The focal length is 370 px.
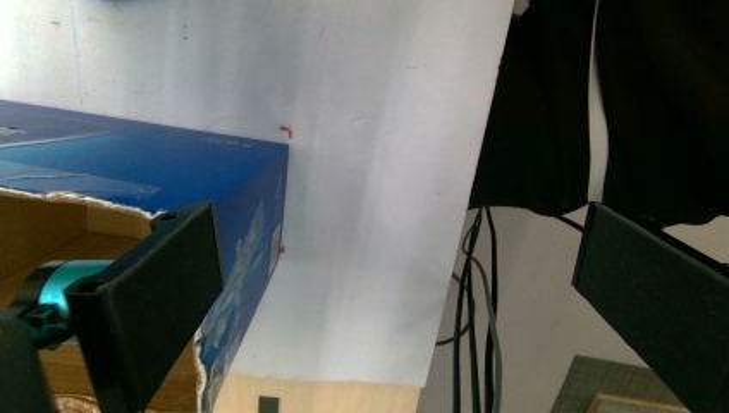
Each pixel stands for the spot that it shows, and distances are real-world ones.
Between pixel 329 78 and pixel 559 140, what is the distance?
0.23 m

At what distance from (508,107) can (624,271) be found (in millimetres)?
299

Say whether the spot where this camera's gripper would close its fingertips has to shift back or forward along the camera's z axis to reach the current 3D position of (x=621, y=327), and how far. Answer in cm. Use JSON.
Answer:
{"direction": "back", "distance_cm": 3.0}

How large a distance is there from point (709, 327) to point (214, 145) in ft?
0.79

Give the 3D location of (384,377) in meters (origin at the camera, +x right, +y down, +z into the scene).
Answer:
(0.018, 0.156, 0.339)

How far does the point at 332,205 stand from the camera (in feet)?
0.96

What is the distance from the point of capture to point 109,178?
0.476 feet

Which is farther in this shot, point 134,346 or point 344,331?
point 344,331

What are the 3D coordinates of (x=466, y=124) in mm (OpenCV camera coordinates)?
(75, -60, 274)

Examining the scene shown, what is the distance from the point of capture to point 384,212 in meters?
0.29

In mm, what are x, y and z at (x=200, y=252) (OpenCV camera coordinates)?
(-37, 10, 85)

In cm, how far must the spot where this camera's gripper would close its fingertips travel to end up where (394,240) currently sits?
18.9

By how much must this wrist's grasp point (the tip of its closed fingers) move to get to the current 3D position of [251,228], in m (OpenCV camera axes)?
(-0.070, 0.004, 0.086)

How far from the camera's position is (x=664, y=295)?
0.07 metres

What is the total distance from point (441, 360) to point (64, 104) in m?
1.06

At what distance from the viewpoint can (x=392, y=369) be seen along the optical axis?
33.7 cm

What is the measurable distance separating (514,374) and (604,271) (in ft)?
3.83

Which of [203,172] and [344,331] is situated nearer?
[203,172]

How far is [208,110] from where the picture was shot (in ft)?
0.89

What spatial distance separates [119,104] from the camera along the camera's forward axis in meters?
0.27

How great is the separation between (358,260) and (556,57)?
24.9cm

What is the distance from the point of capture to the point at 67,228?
27.5 cm

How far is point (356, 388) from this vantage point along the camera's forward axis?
34.7 centimetres

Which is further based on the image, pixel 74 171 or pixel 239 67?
pixel 239 67

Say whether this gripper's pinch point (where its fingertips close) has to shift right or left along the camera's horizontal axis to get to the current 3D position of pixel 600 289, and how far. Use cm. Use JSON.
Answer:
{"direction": "right", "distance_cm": 4.8}

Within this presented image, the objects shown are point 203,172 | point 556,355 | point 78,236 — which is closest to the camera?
point 203,172

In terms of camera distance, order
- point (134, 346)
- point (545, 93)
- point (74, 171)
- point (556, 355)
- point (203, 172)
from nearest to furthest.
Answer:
point (134, 346)
point (74, 171)
point (203, 172)
point (545, 93)
point (556, 355)
